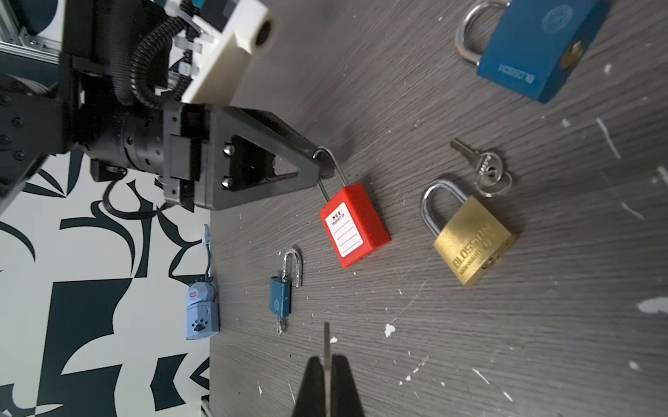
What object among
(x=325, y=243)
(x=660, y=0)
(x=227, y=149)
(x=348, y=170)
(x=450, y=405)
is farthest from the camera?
(x=325, y=243)

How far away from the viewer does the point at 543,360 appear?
0.438ft

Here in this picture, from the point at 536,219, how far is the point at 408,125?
0.096 meters

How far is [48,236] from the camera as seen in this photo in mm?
619

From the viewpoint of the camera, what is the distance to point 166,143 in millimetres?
198

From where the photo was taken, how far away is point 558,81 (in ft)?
0.414

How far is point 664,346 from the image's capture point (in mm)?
105

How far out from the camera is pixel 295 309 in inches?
13.00

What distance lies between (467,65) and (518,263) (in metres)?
0.102

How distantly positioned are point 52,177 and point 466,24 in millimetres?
828

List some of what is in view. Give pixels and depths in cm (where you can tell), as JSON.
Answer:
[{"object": "loose key ring", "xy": [484, 164]}, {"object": "brass padlock", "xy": [475, 243], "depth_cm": 15.0}, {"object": "small blue padlock", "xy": [281, 295], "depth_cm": 33.6}, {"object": "red padlock", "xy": [354, 228], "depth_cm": 21.4}]

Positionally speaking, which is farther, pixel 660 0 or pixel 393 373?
pixel 393 373

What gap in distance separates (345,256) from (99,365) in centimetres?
69.0

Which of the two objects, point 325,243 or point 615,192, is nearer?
point 615,192

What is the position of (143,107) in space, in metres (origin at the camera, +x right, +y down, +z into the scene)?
(-0.152, -0.076, 0.238)

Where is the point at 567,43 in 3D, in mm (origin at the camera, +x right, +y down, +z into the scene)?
(88, -59, 116)

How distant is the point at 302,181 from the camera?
0.688ft

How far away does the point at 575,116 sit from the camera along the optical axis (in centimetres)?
12.6
